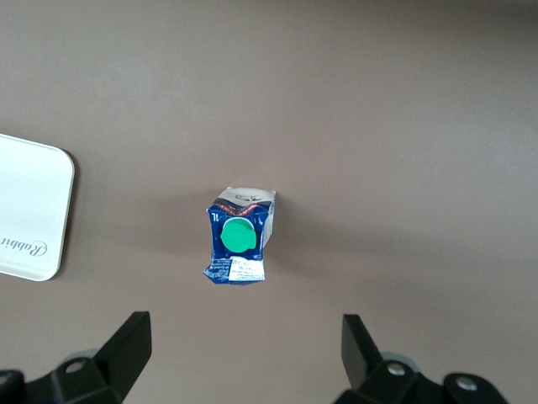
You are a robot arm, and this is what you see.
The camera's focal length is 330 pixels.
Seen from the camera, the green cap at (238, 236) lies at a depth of 30.3cm.
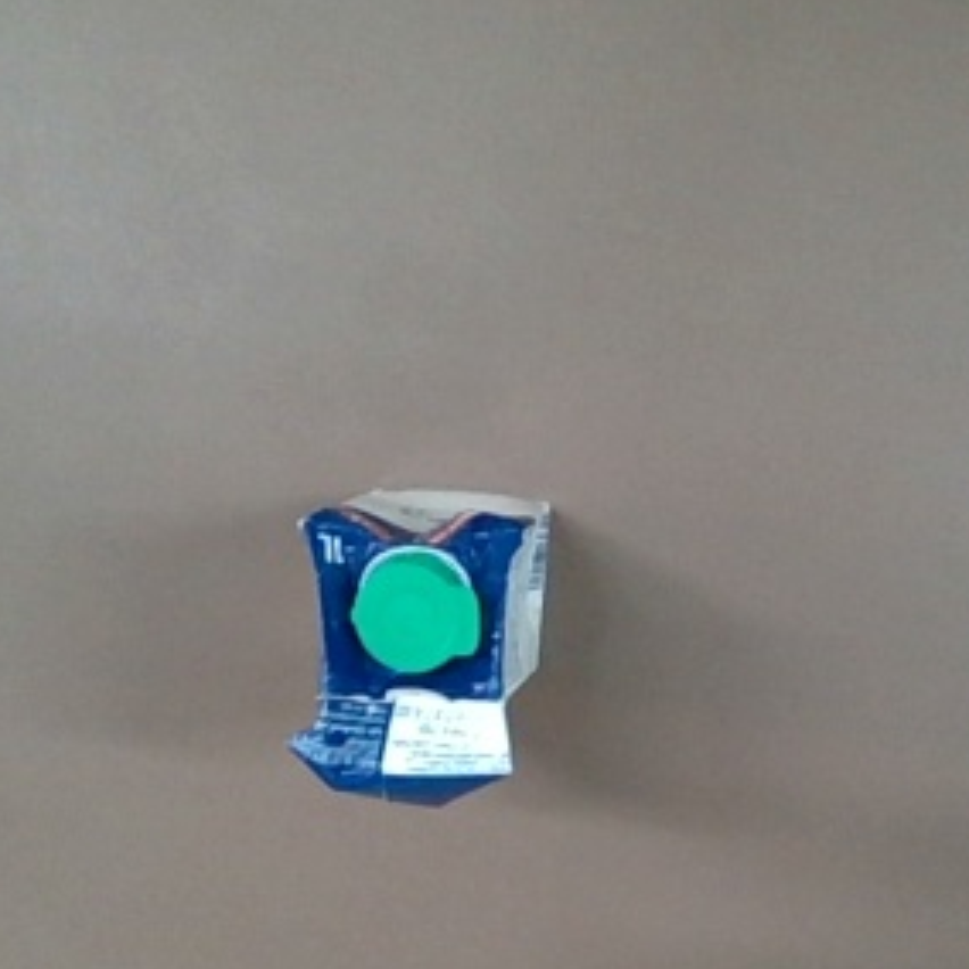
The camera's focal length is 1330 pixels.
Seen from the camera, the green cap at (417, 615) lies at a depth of 34.4cm.
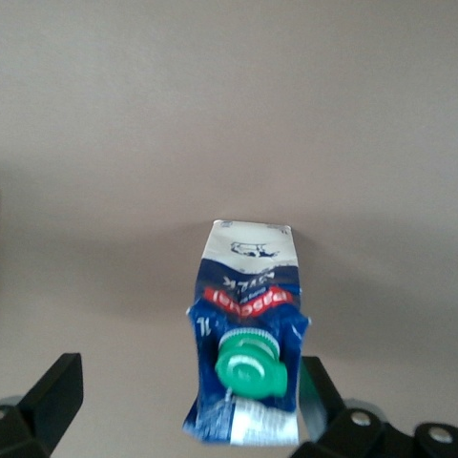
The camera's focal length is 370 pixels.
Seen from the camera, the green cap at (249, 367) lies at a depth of 16.3cm.
